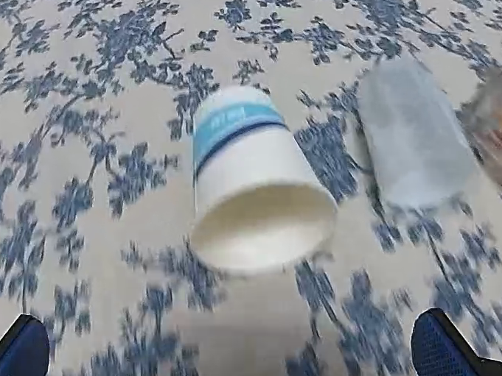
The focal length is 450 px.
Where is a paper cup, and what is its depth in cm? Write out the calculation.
Location: (259, 188)
Opposite edges: (193, 179), (320, 182)
Span in the image = √((320 − 193)² + (182 − 179)²) = 127 px
Real span ≈ 5.9 cm
Distance = focal length × real span ÷ span in the image = 450 × 5.9 ÷ 127 = 20.9 cm
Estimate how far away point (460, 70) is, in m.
0.317
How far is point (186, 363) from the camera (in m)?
0.212
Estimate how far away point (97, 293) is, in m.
0.237
